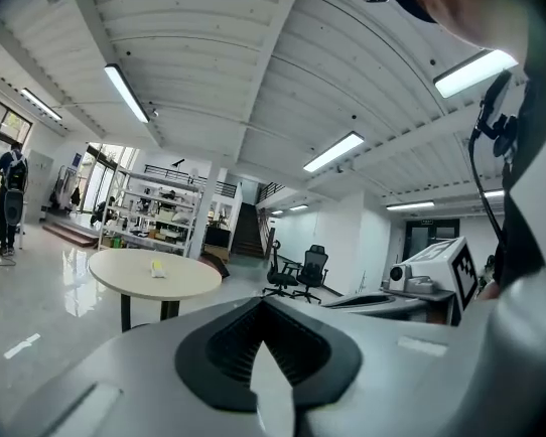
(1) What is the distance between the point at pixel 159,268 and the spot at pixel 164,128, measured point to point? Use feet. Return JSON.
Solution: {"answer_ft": 10}
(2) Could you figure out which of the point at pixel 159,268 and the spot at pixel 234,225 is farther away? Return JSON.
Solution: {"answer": "spot at pixel 234,225"}
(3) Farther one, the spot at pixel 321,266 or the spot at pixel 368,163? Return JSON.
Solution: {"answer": "spot at pixel 321,266"}
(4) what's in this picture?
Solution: it's a wide-angle view of a bright indoor workspace with a round table, white shelves, black office chairs and a staircase at the back.
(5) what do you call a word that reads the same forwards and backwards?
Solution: a palindrome
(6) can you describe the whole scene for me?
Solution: this is a big open room with a shiny pale floor and a white ceiling with long bright lights. a round table stands on the left in front of cluttered shelves, with two black office chairs near the middle and some white equipment on the right. part of a person shows at the right edge, and a dark gripper opening is up close at the bottom.
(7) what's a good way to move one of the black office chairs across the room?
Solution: roll it by the backrest
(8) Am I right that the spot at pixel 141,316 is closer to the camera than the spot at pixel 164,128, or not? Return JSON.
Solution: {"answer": true}
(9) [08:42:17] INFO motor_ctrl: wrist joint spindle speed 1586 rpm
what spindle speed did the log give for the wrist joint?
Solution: the log gave a spindle speed of 1586 rpm.
